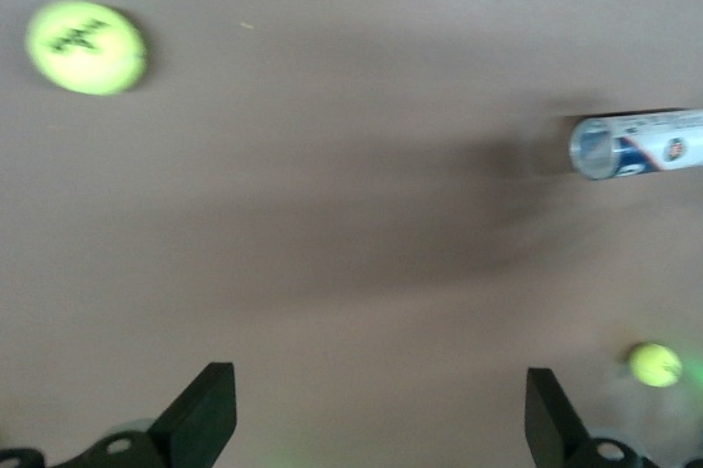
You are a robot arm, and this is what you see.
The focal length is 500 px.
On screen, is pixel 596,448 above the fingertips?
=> No.
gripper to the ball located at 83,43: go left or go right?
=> Should be left.
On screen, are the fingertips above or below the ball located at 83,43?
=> The fingertips appear below the ball located at 83,43 in the photo.
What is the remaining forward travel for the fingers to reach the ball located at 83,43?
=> Roughly 0.202 m.
